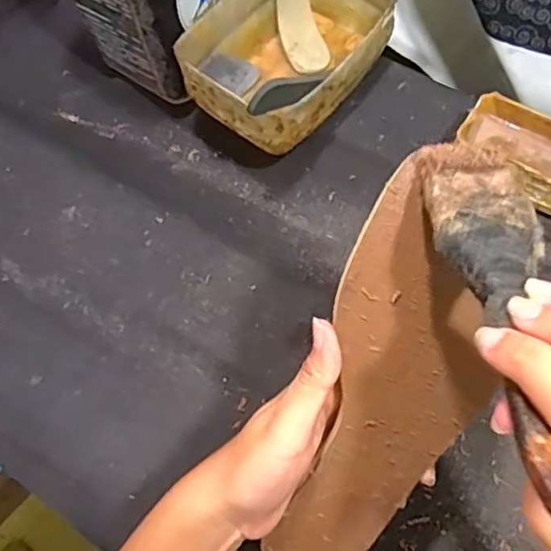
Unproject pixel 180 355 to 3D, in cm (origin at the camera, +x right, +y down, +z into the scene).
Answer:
(-6.8, 5.9, 49.1)

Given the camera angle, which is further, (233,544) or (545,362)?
(233,544)

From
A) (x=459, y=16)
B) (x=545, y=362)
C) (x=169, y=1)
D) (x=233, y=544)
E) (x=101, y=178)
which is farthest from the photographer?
(x=459, y=16)

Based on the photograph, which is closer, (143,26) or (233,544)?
(233,544)

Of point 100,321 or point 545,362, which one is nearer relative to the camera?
point 545,362

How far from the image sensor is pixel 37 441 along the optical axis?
1.532 feet

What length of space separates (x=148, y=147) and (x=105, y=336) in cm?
19.6

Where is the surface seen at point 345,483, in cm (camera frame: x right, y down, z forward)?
(3.6, 10.3, 31.8)

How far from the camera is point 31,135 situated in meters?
0.597

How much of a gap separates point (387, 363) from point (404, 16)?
0.621m

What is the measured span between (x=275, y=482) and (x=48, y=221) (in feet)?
1.108

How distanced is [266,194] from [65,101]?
0.734ft

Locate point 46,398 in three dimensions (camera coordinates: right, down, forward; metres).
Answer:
(-0.159, 0.087, 0.482)

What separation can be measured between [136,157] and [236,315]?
0.191m

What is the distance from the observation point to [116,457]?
45.5cm

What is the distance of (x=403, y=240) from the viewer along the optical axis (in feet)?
0.883

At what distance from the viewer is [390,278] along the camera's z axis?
27.4cm

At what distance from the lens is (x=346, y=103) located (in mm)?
566

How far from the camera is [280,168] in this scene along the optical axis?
581 mm

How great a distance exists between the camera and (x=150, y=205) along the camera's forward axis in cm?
55.0

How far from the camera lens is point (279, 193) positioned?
0.579 m

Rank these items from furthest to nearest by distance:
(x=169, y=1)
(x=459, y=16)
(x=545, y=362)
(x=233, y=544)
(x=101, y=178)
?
(x=459, y=16) > (x=101, y=178) > (x=169, y=1) > (x=233, y=544) > (x=545, y=362)

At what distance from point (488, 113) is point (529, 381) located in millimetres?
401
